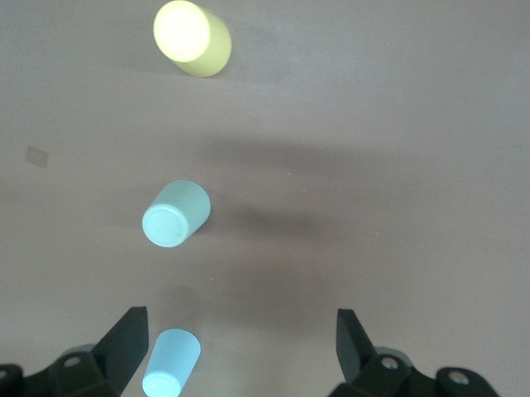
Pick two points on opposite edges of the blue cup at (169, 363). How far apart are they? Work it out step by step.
Real span ~ 6.7 cm
Edge pixels: (150, 357), (191, 372)
Span in pixels = sqrt((191 - 150)**2 + (372 - 357)**2) = 44 px
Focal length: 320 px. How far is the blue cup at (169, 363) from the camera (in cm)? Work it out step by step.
Depth = focal length * real span / span in pixels = 320 * 6.7 / 44 = 48.7 cm
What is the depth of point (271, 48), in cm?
39.3
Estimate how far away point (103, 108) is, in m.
0.422
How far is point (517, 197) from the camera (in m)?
0.435
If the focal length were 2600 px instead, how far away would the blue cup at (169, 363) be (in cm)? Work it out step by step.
Depth = focal length * real span / span in pixels = 2600 * 6.7 / 44 = 395.9 cm
